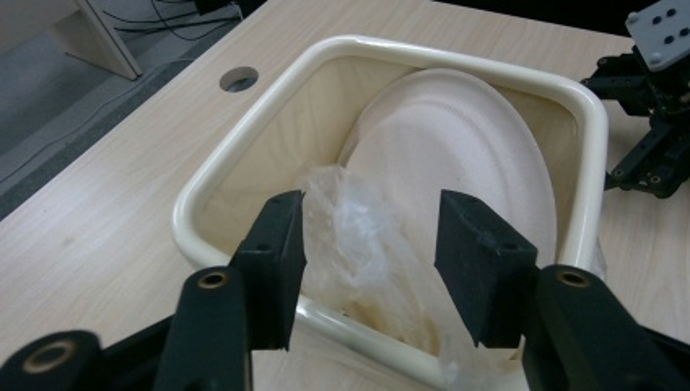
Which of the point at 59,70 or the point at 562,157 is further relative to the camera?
the point at 59,70

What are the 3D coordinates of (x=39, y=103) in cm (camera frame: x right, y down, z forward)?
(-131.3, -39.8, 150.8)

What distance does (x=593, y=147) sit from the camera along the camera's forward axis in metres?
0.15

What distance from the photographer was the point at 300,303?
10.8cm

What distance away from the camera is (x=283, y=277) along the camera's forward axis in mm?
75

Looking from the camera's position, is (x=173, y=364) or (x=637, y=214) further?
(x=637, y=214)

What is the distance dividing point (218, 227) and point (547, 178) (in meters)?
0.15

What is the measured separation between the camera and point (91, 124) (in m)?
1.40

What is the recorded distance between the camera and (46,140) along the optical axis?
1.37 metres

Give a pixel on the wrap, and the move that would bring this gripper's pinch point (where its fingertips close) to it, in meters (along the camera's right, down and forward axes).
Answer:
(358, 237), offset (-0.003, 0.012, 0.057)

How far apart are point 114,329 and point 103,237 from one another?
0.309ft

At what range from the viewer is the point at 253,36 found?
487 mm

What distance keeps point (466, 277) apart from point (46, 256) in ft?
1.25

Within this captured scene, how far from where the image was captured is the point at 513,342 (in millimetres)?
76

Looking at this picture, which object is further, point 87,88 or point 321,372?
point 87,88

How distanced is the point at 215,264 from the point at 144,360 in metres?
0.07

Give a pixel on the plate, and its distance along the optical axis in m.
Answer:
[480,155], 0.160 m

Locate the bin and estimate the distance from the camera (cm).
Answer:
(244, 134), 17.5 cm

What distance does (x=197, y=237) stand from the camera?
0.458 ft

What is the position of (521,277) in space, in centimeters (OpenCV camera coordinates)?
(3.6, 1.7, 7.1)
